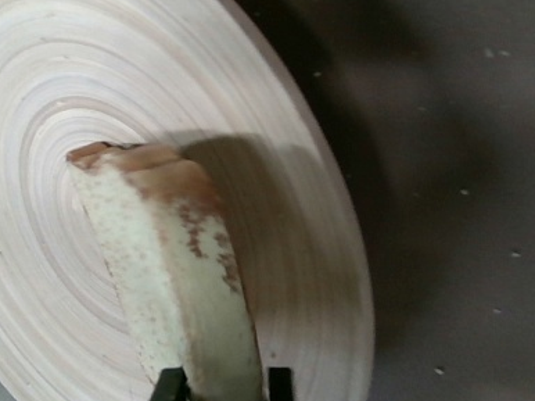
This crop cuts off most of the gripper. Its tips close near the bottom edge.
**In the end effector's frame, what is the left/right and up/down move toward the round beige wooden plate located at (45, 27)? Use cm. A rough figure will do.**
left: 8 cm, then up: 13 cm

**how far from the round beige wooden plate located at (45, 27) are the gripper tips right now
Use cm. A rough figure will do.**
about 17 cm

